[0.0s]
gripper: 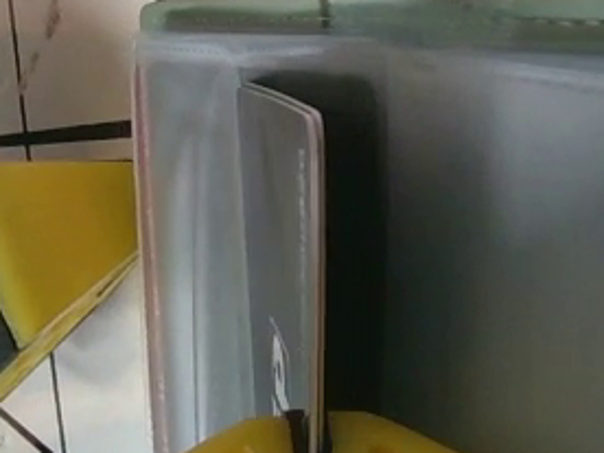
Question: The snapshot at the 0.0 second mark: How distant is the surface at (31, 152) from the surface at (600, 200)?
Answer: roughly 7.8 inches

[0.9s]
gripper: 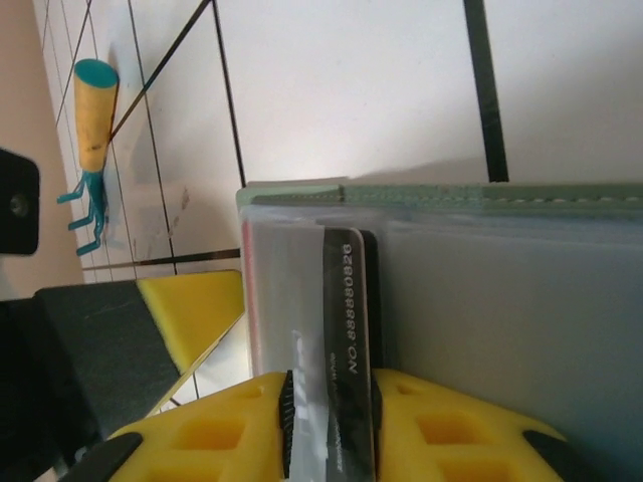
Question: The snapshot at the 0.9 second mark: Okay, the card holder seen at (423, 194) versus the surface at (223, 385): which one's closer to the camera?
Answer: the card holder seen at (423, 194)

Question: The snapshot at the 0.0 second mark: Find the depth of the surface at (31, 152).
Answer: roughly 9.8 inches

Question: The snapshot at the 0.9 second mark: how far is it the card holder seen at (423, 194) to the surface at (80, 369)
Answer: roughly 4.8 inches

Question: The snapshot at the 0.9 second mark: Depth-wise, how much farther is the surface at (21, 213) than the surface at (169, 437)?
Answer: roughly 4.0 inches

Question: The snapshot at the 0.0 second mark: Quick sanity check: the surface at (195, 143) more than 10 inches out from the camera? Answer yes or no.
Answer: no

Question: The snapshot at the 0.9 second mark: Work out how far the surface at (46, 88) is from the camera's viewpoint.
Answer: roughly 23.3 inches

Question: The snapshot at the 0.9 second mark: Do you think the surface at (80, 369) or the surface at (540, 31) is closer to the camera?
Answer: the surface at (540, 31)

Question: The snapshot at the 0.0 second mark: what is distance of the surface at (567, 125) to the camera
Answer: roughly 3.3 inches

